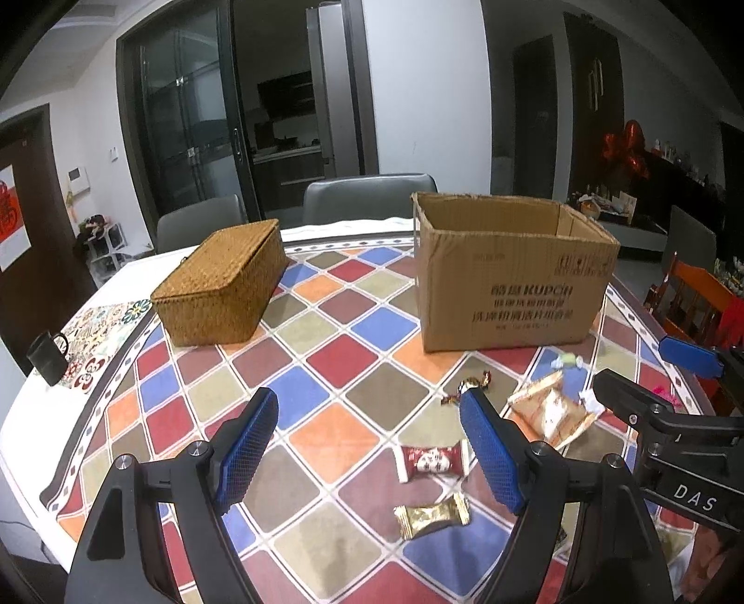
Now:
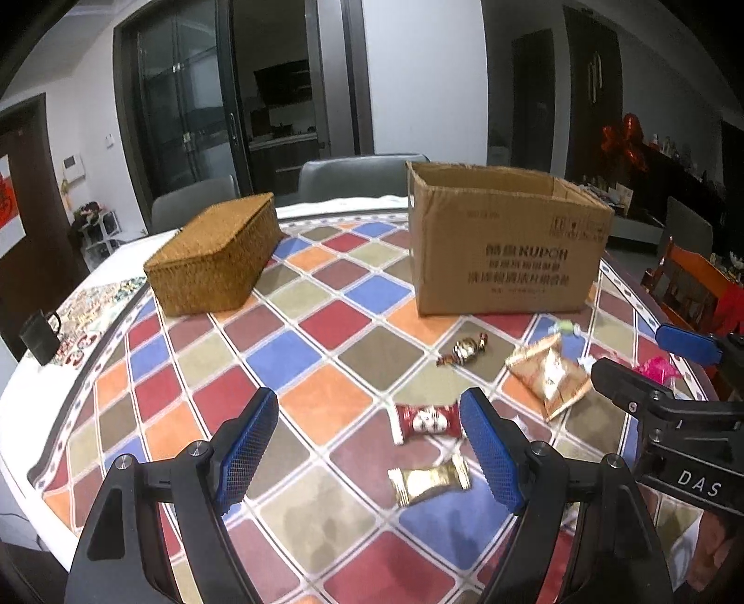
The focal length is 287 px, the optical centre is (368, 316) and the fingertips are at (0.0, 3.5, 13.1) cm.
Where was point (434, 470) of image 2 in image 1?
[437, 507]
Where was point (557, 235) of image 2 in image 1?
[563, 273]
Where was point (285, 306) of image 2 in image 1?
[293, 340]
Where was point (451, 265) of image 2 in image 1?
[457, 305]
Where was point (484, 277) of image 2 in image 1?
[489, 316]
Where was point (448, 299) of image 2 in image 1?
[453, 336]
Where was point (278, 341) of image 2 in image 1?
[287, 377]
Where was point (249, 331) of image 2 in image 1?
[258, 366]
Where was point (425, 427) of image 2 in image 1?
[428, 467]
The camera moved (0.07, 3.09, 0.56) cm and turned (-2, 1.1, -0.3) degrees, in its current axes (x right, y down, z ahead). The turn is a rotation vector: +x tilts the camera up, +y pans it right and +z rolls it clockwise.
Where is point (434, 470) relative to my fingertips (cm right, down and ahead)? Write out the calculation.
Match in image 1: (437, 507)
Lens distortion: too large to triangulate
Estimated depth ≈ 18.4 cm
Right of the camera ≈ 4.9 cm
Down from the camera ≈ 11.3 cm
Offset = (right, down, depth) − fingertips = (4.9, 11.3, 18.4) − (0.0, 3.5, 13.1) = (4.9, 7.8, 5.3) cm
Between the fingers? no
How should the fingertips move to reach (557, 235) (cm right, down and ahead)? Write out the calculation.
Match in image 1: (563, 273)
Lens distortion: too large to triangulate
Estimated depth ≈ 23.8 cm
Right of the camera ≈ 19.3 cm
Down from the camera ≈ -8.2 cm
Offset = (right, down, depth) − fingertips = (19.3, -8.2, 23.8) − (0.0, 3.5, 13.1) = (19.3, -11.7, 10.7) cm
Between the fingers? no
